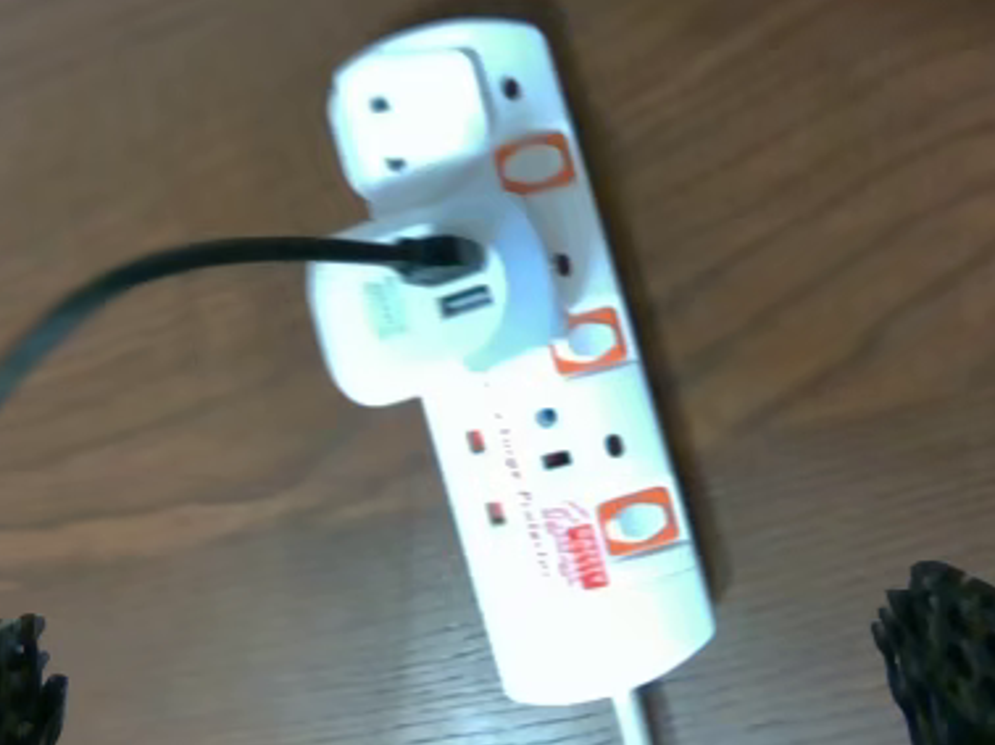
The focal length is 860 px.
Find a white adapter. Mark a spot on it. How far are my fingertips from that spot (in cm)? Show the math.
Where the fingertips would meet: pixel (432, 665), depth ≈ 9.5 cm
White adapter: pixel (504, 343), depth ≈ 22.5 cm
Ahead = object depth - fingertip depth = 22.5 - 9.5 = 13.0 cm
Right of the fingertips ≈ 1.8 cm
Down from the fingertips ≈ -3.7 cm
Straight-line distance = sqrt(ahead^2 + right^2 + down^2) = sqrt(13.0^2 + 1.8^2 + (-3.7)^2) = 13.6 cm
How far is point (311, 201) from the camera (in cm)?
29.9
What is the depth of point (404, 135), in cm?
25.6
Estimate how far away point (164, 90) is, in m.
0.316
